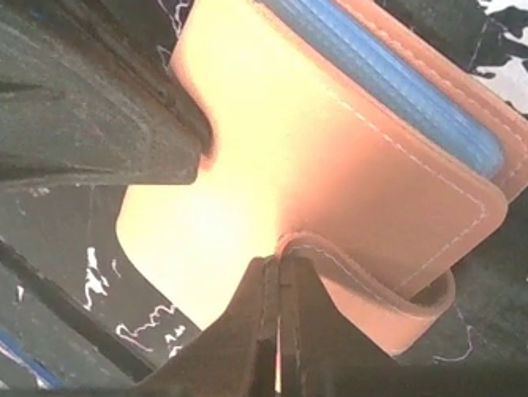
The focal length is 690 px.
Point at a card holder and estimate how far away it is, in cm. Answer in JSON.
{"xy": [367, 166], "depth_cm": 13.2}
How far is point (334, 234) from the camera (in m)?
0.146
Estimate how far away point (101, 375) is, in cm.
32.1
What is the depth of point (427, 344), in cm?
17.5
